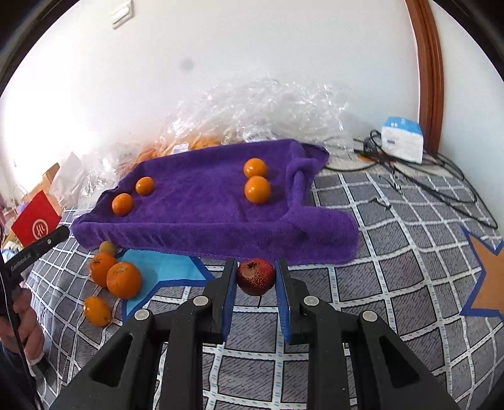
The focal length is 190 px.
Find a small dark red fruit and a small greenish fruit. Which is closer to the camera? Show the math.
Small dark red fruit: pixel (256, 276), depth ≈ 10.5 cm
Small greenish fruit: pixel (108, 248), depth ≈ 19.5 cm
Compare the depths: 10.5 < 19.5
Answer: small dark red fruit
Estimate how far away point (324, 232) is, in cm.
14.9
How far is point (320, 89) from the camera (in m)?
0.291
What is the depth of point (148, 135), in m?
0.483
